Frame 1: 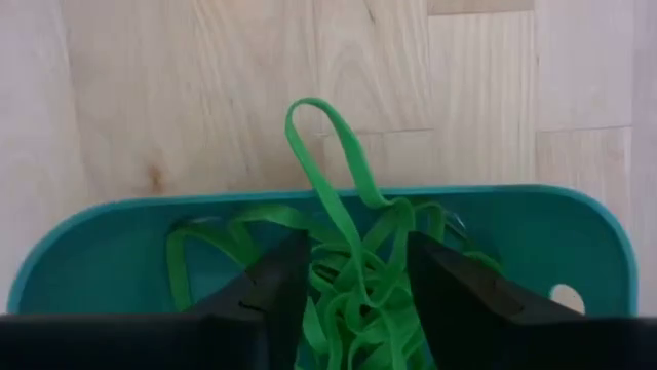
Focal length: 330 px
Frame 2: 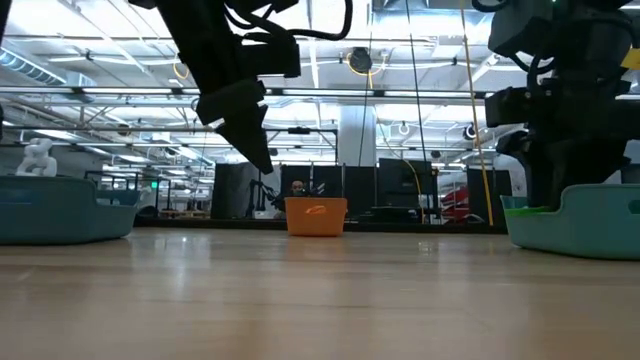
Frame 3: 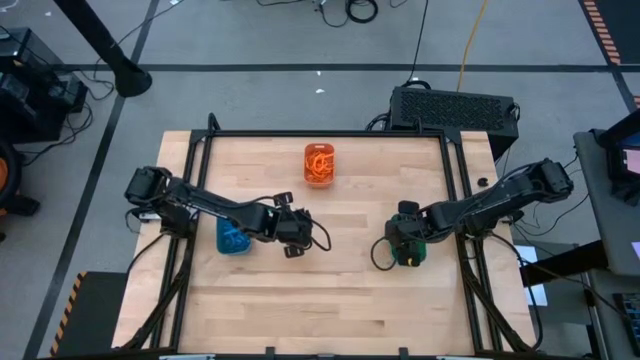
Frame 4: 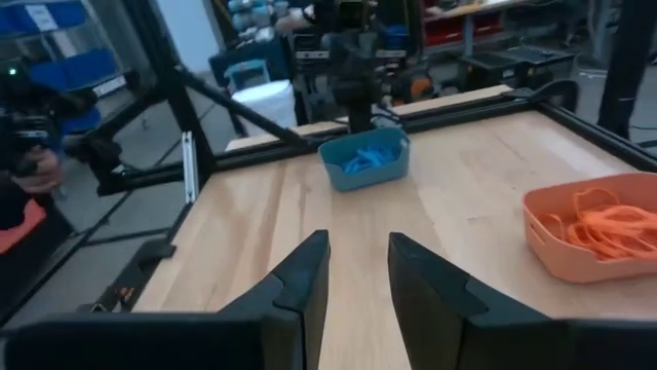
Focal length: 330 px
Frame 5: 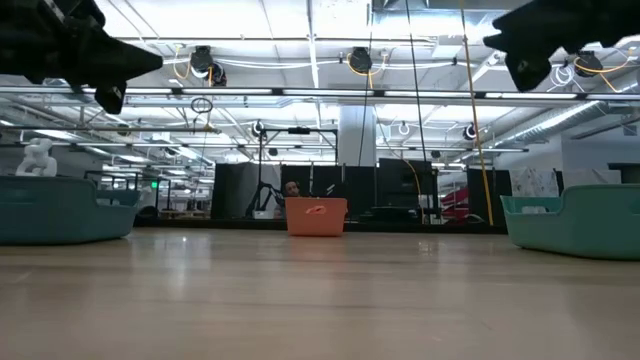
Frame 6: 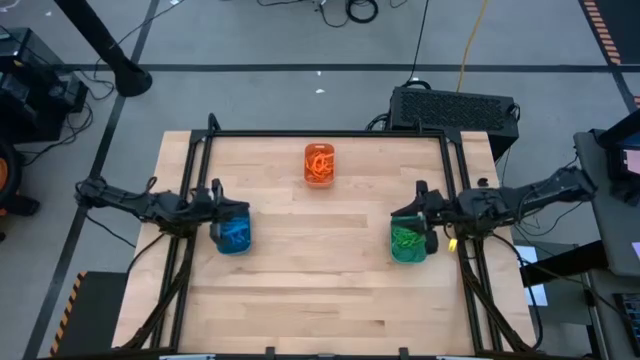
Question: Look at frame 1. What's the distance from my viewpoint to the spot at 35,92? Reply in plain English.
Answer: Estimated at 0.124 m.

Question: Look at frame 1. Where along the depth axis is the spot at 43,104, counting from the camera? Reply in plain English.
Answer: Roughly 0.125 m.

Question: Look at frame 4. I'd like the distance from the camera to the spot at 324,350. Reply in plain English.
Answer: The spot at 324,350 sits about 0.336 m away.

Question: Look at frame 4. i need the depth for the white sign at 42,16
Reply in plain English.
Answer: 3.715 m.

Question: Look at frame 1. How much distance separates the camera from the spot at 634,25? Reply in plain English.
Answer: 0.146 m.

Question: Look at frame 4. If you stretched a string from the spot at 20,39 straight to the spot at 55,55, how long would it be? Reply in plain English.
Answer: I get 0.356 m.

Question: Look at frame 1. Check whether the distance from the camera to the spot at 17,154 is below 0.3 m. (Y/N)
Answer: Y

